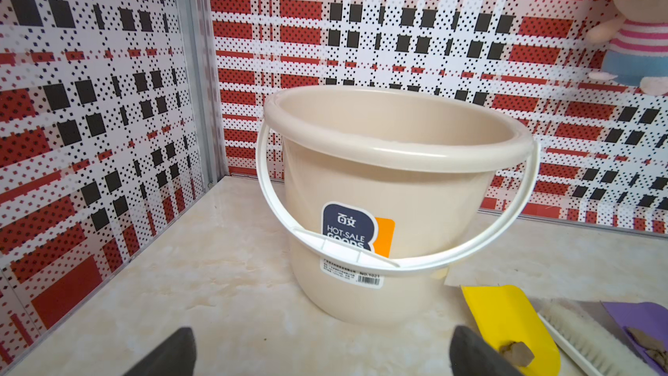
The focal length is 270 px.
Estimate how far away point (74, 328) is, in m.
0.241
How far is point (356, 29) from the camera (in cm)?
41.9
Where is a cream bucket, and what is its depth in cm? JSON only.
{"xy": [389, 202], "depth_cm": 16.8}
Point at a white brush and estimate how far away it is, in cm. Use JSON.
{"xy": [594, 349], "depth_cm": 23.8}
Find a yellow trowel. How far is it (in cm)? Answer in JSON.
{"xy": [512, 325], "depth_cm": 26.2}
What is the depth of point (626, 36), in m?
0.326
